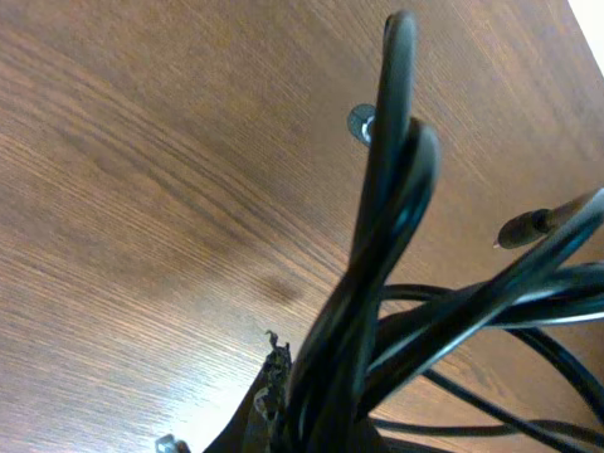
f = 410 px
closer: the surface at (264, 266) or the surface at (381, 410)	the surface at (264, 266)
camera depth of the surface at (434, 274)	38.8 cm
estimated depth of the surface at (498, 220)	43.3 cm
